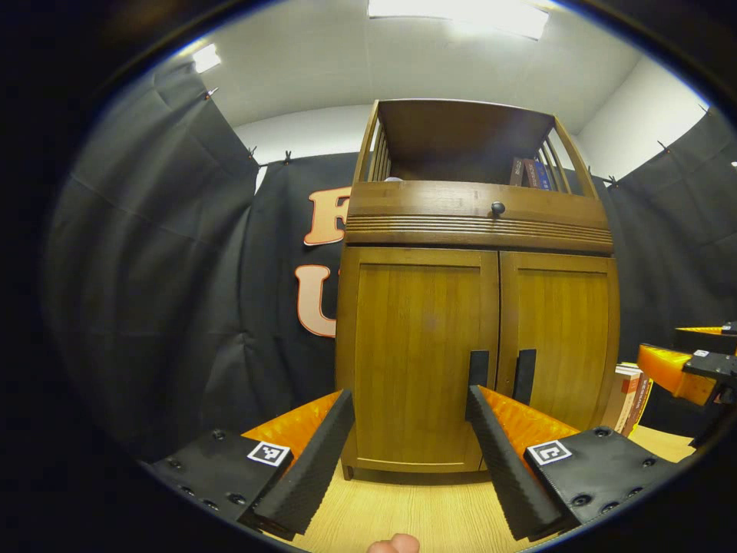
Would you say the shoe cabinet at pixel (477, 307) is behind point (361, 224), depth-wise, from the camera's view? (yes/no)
no
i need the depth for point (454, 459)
33.0 cm
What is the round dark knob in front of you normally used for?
It is normally gripped to pull a drawer open.
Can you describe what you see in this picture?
A brown wooden cabinet with two closed doors, a drawer and an open top shelf holding a few books stands before black curtains with large pale letters, with black and orange gripper jaws in the foreground.
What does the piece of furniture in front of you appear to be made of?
Brown wood
